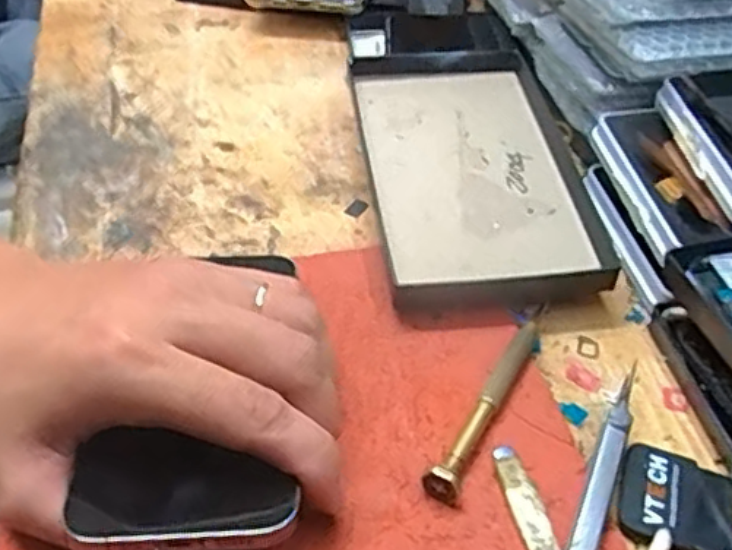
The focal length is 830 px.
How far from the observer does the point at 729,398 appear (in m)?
0.309

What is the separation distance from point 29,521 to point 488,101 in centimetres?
31.1

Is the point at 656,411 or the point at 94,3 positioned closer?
the point at 656,411

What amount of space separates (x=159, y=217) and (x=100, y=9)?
226 millimetres

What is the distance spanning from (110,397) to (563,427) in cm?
16.8

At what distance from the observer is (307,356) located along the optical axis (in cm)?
27.9

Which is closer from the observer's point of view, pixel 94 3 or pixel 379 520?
pixel 379 520

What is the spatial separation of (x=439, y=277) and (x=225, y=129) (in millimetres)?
182

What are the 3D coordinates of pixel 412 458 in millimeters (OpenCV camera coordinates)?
(17, 67, 307)

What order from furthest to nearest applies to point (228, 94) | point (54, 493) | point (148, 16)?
1. point (148, 16)
2. point (228, 94)
3. point (54, 493)

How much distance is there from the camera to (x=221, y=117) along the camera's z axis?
0.473 meters

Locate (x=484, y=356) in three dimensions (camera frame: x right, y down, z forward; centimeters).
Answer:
(4.9, 3.3, 34.5)

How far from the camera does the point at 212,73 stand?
20.11 inches

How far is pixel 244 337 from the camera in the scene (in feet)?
0.901

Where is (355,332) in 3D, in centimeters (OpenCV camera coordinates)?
(-0.4, 2.4, 35.3)

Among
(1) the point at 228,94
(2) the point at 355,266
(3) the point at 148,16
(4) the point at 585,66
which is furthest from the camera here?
(3) the point at 148,16

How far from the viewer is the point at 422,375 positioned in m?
0.336

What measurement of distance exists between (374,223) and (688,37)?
17.5 centimetres

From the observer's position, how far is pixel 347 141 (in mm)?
462

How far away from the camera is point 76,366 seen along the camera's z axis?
0.256 metres

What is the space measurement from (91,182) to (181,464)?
0.689ft

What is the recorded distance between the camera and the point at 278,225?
1.334 feet

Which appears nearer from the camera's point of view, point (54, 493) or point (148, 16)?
point (54, 493)
